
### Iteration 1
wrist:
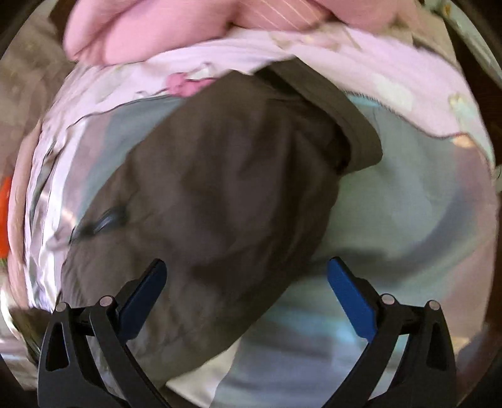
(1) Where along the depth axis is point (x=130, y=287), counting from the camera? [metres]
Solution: Roughly 0.073 meters from the viewpoint.
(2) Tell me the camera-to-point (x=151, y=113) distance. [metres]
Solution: It's about 0.196 meters away.
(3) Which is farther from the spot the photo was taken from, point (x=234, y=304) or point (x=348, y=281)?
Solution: The more distant is point (x=234, y=304).
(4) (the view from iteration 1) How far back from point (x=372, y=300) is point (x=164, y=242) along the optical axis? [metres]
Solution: My estimate is 0.064 meters.

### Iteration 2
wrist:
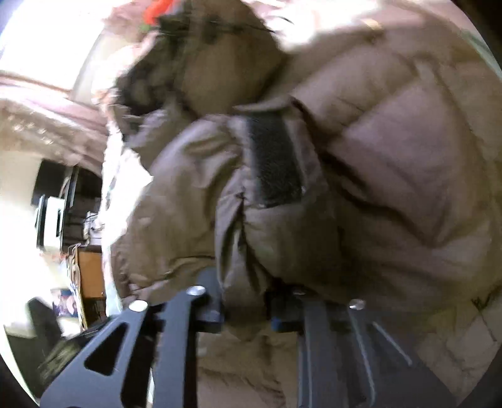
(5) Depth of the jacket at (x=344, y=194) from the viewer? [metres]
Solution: Around 0.110 meters.
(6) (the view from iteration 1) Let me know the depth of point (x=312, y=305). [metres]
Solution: Roughly 0.112 meters.
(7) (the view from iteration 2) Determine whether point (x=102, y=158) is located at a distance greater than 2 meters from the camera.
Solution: No.
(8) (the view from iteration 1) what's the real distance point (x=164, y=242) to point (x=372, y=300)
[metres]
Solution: Looks like 0.130 meters.
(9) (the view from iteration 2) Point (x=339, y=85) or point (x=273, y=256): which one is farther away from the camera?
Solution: Point (x=339, y=85), it's more distant.
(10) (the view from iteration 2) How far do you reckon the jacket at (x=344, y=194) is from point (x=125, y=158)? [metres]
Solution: approx 0.606 meters
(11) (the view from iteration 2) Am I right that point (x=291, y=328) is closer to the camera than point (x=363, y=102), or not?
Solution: Yes.
